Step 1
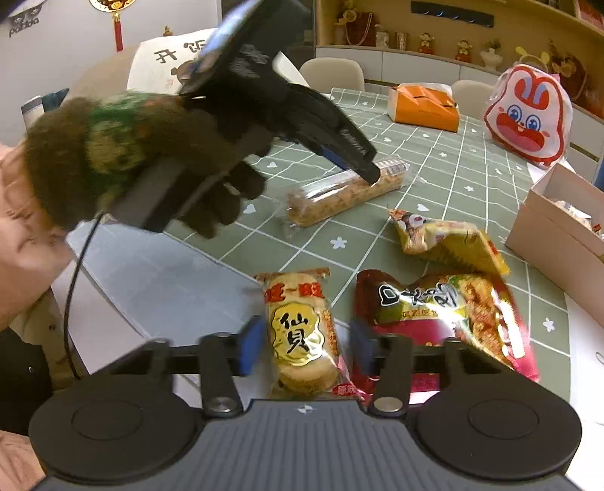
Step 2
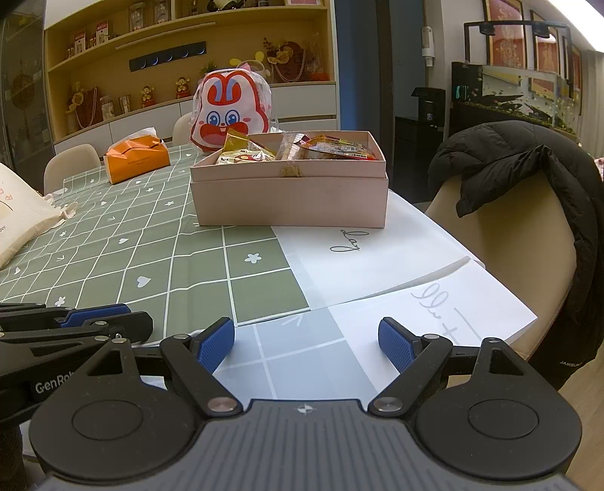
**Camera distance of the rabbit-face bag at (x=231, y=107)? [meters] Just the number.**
0.568

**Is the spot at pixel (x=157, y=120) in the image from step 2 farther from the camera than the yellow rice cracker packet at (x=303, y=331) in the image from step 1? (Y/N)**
Y

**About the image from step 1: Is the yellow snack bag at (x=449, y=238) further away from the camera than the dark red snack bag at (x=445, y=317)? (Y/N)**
Y

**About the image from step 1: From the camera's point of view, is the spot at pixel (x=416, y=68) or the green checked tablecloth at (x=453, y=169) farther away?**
spot at pixel (x=416, y=68)

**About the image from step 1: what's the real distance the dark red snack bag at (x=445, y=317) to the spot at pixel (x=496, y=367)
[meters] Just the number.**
0.094

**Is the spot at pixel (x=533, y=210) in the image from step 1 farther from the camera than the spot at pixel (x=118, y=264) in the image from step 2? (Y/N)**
N

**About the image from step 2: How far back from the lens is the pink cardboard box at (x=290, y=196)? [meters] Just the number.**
0.266

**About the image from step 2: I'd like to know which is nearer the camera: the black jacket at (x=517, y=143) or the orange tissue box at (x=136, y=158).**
black jacket

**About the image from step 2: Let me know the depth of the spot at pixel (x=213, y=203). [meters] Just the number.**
0.277

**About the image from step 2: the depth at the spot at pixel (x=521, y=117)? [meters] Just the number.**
1.284

